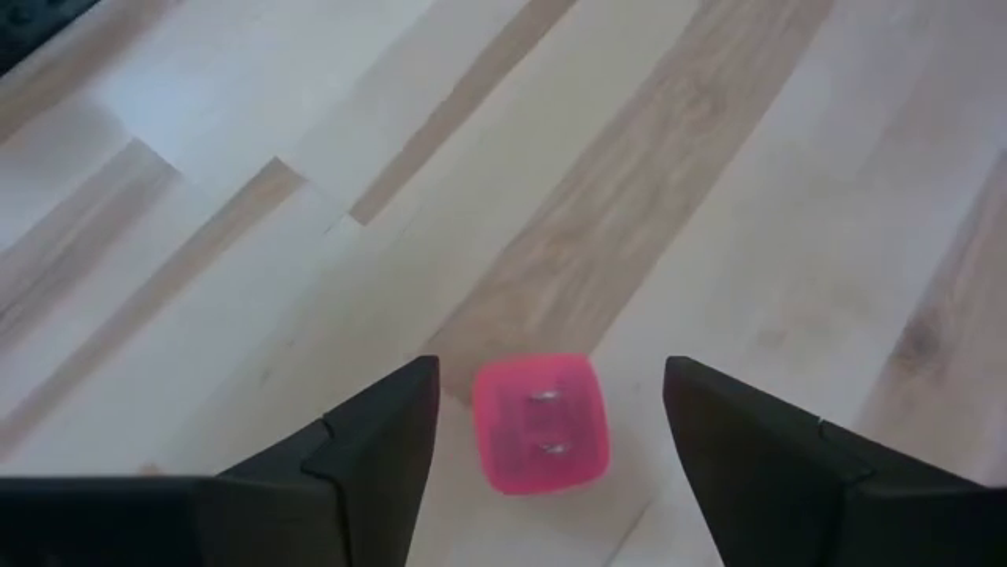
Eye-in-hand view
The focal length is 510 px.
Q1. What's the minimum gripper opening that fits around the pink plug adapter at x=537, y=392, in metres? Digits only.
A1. 0.033

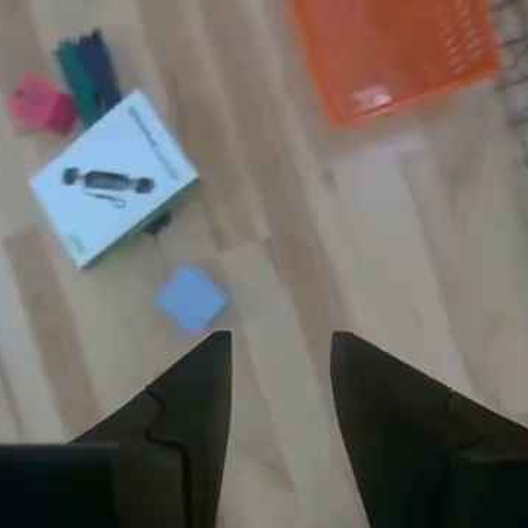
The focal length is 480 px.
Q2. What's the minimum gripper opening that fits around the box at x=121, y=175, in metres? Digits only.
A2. 0.114

